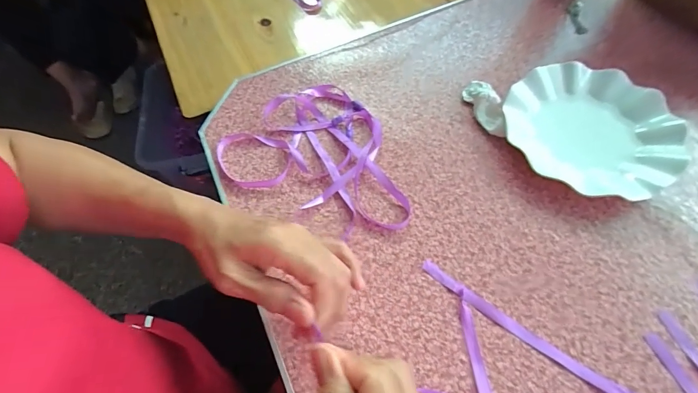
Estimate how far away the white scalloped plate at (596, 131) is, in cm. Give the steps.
Edges: (510, 88), (684, 170)
Physical span ≈ 21.9 cm
Span in the image = √((684 - 510)² + (170 - 88)²) = 192 px
Focal length ≈ 340 px
Distance = focal length × physical span / span in the image = 340 × 21.9 / 192 = 38.8 cm
